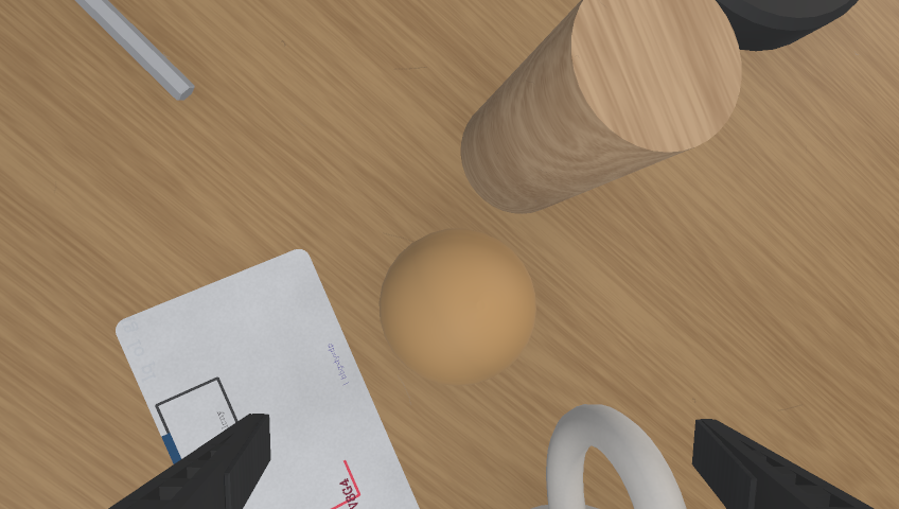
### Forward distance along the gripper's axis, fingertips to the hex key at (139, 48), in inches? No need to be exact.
1 in ahead.

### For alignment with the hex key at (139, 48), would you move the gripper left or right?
Left, that's it.

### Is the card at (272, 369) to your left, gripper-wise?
Yep

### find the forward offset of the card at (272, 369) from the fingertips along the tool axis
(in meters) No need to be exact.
About 0.02 m along the axis.

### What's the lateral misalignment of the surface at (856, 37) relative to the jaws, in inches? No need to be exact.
Roughly 6 in right.

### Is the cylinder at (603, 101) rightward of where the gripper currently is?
Yep

